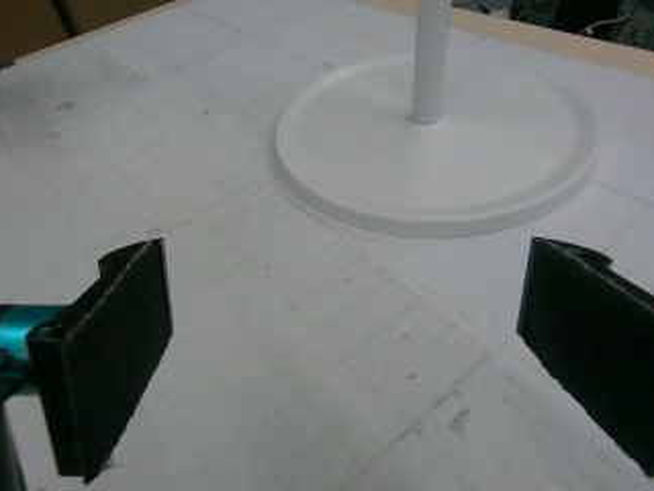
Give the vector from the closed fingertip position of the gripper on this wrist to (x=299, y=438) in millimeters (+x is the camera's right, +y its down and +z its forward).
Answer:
(-12, 67, 60)

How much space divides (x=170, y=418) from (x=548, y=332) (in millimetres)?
148

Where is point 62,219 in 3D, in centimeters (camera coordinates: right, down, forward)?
(-17.7, -1.7, 28.4)

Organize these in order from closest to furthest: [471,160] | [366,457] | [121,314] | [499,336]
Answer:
[121,314] → [366,457] → [499,336] → [471,160]

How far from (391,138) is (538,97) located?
0.353 feet

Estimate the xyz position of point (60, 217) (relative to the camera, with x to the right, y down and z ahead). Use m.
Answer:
(-0.180, -0.019, 0.286)

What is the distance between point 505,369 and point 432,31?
0.631 ft

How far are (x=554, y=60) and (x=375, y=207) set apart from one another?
23.3 centimetres

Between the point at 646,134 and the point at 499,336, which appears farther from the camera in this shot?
the point at 646,134

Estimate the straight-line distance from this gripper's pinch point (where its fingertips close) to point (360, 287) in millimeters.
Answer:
112

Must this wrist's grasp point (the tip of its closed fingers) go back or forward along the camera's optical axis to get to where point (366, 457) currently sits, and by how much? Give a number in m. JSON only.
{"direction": "forward", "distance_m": 0.052}

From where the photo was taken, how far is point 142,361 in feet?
0.272

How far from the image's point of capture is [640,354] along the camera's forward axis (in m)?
0.074

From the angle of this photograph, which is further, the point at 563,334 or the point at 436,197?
the point at 436,197

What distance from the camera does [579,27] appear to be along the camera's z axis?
1.471 metres

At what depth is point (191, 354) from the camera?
0.199 metres

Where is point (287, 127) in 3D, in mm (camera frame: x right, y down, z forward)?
(-29, -84, 315)

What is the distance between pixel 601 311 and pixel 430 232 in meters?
0.160

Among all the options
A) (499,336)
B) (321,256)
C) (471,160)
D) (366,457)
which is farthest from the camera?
(471,160)

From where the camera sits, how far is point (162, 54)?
472 mm

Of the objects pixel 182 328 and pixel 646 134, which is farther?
pixel 646 134

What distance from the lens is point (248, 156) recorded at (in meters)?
0.311

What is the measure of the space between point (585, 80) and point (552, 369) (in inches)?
12.56

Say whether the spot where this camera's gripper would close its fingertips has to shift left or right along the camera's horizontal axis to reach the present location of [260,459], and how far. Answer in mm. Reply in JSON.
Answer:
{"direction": "left", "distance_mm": 27}

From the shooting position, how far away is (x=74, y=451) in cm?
6.3

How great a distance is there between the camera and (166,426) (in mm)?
176

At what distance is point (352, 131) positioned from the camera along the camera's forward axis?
303 mm
